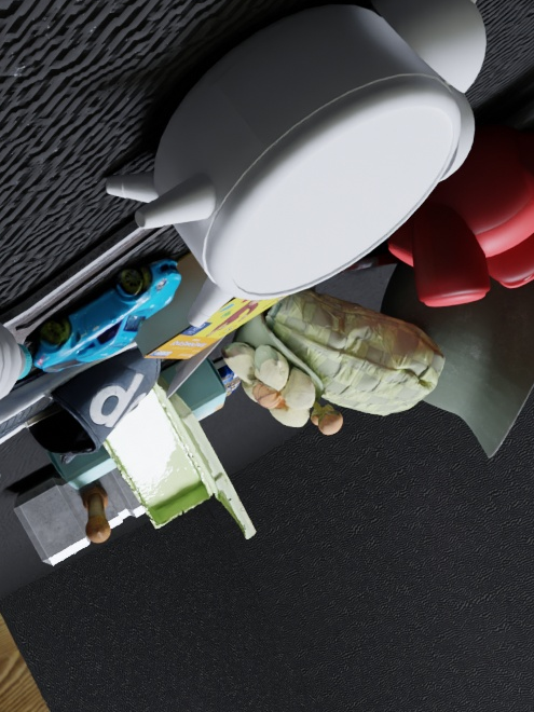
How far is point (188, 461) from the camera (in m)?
0.837
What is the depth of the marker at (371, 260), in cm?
95.1
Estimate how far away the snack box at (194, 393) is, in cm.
94.4
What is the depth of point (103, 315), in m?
0.579
